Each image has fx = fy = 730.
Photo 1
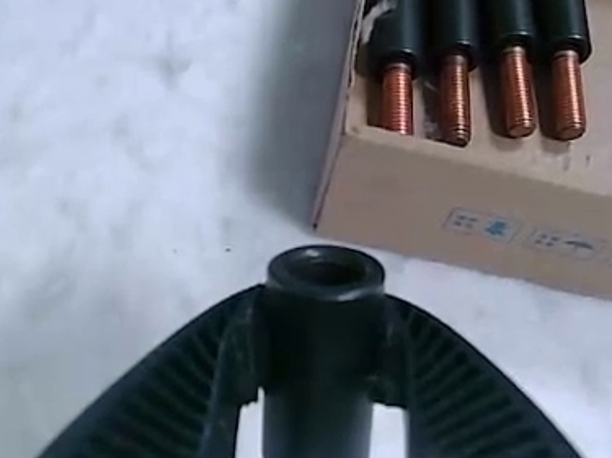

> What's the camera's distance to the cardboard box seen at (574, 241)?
Around 18.7 cm.
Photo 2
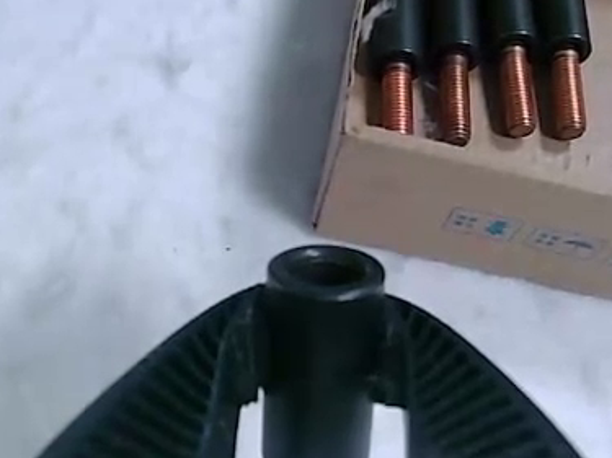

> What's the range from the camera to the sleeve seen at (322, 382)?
Around 12.5 cm.
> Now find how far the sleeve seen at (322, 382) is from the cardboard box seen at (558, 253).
Around 9.6 cm.
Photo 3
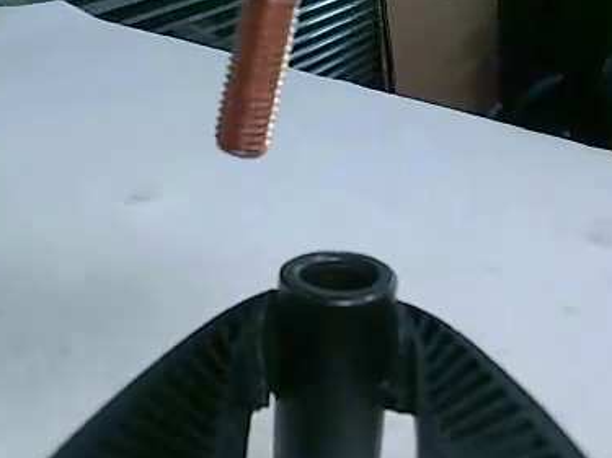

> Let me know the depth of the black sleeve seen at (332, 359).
Around 12.0 cm.
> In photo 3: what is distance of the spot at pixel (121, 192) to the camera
Around 42.0 cm.
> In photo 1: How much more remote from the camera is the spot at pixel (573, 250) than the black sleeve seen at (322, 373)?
Around 6.6 cm.
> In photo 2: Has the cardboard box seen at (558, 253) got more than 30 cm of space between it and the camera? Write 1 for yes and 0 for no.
0
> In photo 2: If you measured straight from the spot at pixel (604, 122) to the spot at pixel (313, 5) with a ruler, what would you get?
Around 10.8 cm.
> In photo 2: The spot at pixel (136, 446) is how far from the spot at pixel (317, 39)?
Around 18.0 cm.
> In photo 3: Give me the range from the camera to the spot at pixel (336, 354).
Around 11.9 cm.
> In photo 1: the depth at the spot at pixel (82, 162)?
Around 21.7 cm.
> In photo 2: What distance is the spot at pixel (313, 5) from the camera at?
Around 25.6 cm.
